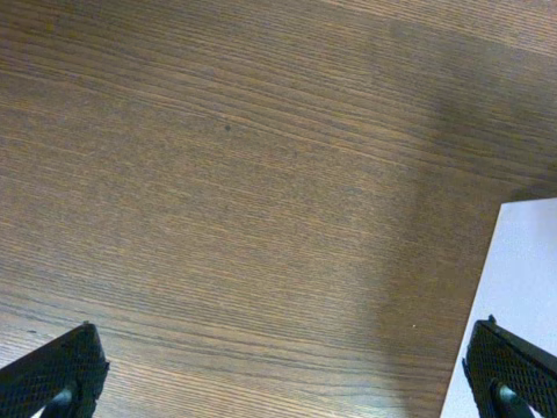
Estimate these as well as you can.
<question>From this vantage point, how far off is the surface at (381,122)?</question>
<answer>Estimated at 268 millimeters.</answer>
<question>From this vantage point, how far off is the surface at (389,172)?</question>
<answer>Estimated at 266 millimeters.</answer>
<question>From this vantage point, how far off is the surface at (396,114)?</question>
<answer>Estimated at 269 millimeters.</answer>
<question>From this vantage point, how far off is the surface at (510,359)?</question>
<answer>Estimated at 76 millimeters.</answer>
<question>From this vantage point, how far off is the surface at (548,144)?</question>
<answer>Estimated at 268 millimeters.</answer>
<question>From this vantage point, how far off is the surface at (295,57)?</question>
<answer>Estimated at 271 millimeters.</answer>
